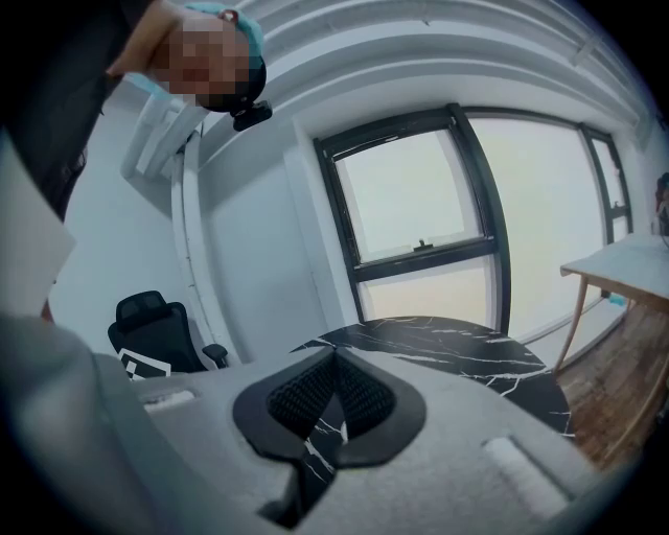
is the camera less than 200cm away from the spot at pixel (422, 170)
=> Yep
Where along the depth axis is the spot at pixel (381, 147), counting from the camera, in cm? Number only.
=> 81.6
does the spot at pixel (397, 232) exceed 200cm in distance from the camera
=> Nope
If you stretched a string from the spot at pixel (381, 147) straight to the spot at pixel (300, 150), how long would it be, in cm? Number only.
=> 52.4
